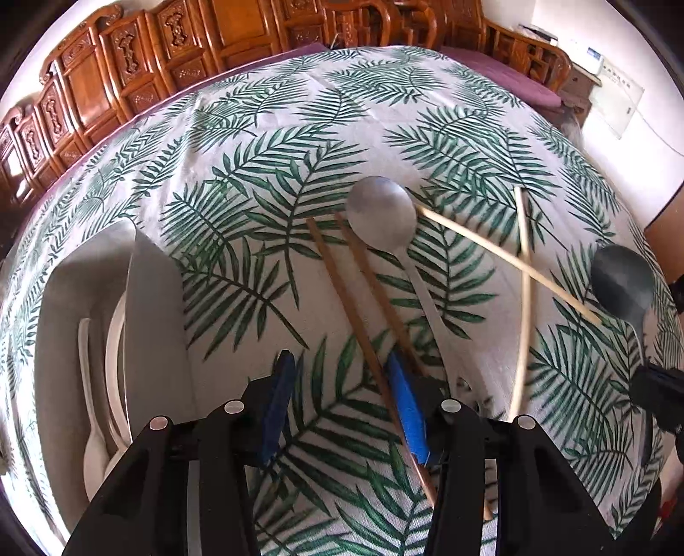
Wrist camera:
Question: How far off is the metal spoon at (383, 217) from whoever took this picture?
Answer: around 0.154 metres

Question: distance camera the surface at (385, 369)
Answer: around 0.126 metres

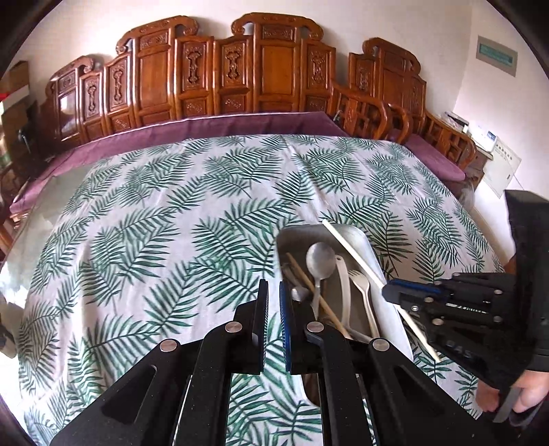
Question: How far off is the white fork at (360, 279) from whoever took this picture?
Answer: around 0.254 metres

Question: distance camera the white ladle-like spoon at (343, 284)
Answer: around 0.245 metres

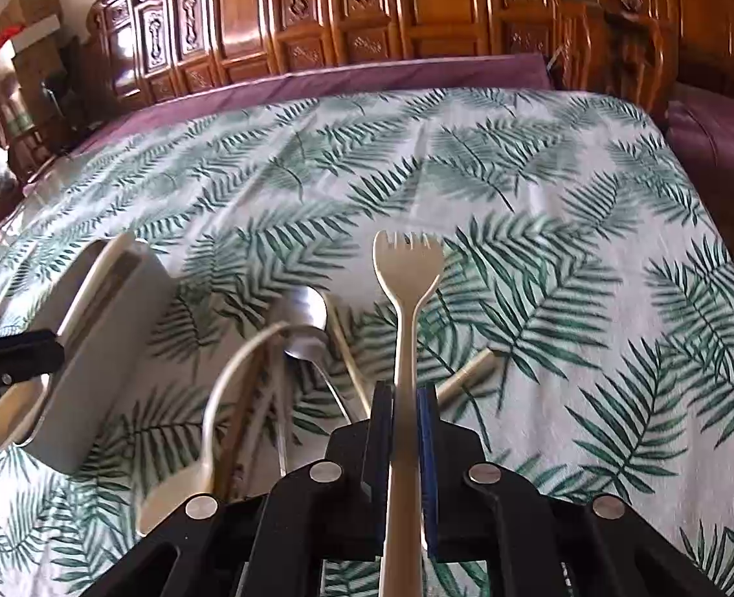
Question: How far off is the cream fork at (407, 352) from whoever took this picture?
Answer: around 0.135 metres

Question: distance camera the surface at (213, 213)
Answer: around 0.417 metres

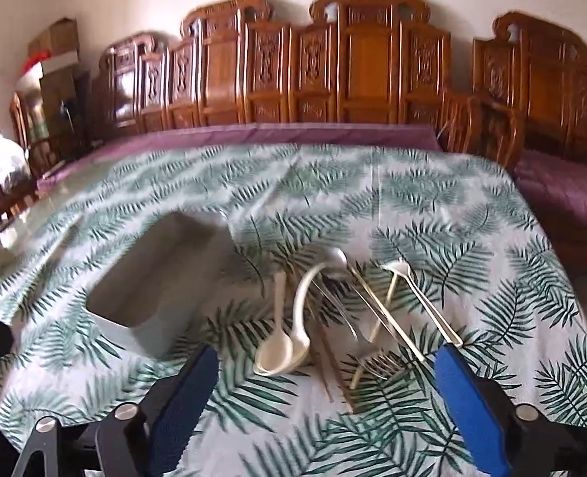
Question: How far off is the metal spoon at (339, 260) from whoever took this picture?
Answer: around 0.385 metres

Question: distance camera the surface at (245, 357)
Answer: around 0.299 metres

